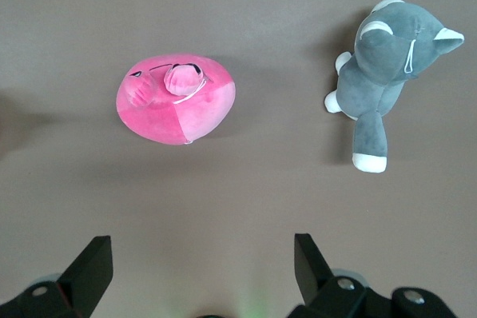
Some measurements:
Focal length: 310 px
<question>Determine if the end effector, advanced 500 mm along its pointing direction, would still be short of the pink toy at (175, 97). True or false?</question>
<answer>false</answer>
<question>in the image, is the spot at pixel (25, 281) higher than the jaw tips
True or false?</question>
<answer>false</answer>
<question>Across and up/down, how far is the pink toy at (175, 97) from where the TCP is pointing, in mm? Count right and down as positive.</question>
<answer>[-54, -69]</answer>
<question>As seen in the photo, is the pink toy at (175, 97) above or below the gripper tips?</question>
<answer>above</answer>
